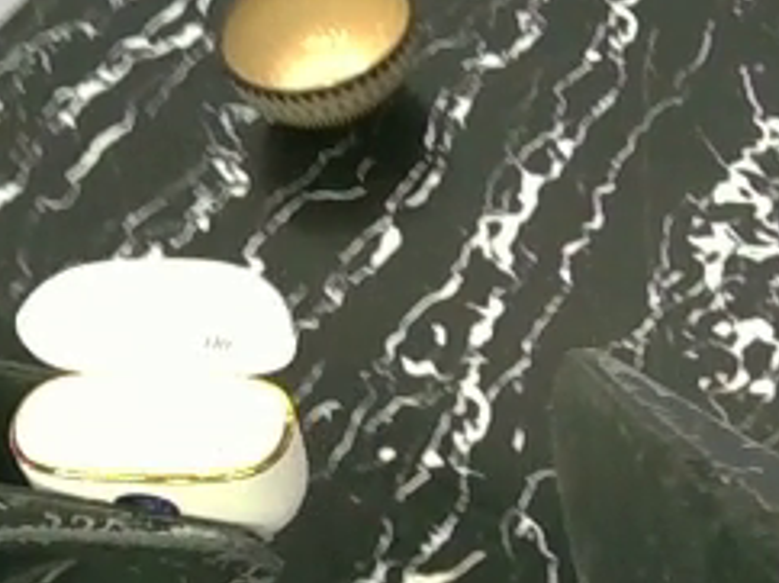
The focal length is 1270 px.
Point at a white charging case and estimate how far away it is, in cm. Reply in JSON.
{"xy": [165, 420], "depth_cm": 22.6}
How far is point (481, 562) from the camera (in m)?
0.532
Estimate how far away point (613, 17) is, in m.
0.718
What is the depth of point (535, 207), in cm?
64.5
